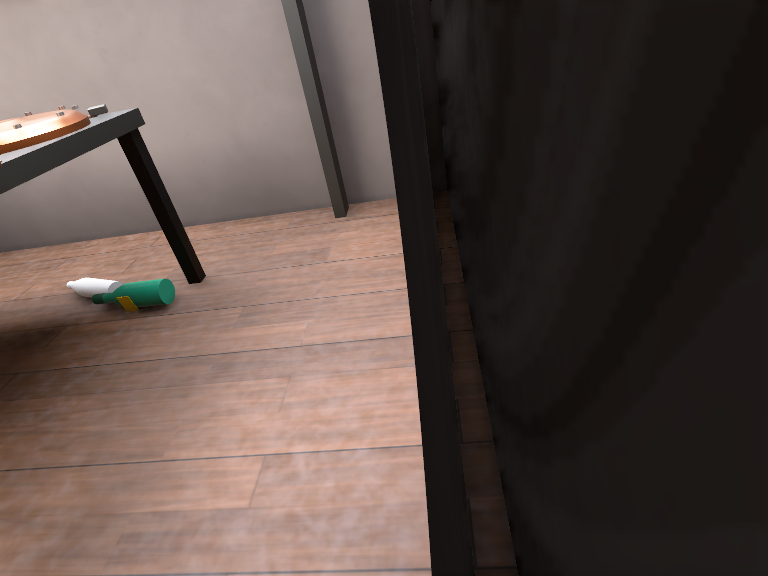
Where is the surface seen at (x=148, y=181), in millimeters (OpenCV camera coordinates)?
(-928, -420, 1716)

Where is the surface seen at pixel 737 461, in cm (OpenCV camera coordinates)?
(10.2, 5.0, 12.6)

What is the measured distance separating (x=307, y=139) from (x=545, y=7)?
216.3 cm

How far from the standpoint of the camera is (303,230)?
7.454 feet

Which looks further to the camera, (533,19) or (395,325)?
(395,325)

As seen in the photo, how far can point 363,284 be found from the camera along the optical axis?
5.692 ft

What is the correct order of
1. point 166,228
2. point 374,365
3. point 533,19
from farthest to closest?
point 166,228 → point 374,365 → point 533,19

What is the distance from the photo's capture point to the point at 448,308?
4.962 feet

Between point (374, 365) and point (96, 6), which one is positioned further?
point (96, 6)

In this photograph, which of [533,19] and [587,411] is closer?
[587,411]

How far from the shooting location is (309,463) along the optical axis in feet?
3.553

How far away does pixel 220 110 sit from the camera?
221.8cm

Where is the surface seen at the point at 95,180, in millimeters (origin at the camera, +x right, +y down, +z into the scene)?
(-1633, -609, 2466)

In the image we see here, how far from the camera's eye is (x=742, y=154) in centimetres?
11.1

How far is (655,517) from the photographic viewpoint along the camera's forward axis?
186mm

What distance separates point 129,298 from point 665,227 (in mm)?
2017

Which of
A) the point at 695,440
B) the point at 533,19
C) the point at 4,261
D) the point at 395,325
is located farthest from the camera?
the point at 4,261

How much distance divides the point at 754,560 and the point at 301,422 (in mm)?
1161

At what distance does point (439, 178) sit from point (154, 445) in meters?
1.802

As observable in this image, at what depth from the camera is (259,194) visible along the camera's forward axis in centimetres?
246.2

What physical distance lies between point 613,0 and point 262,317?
1.603 m

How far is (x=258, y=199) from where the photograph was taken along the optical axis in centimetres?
247.9

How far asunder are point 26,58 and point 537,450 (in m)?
2.847
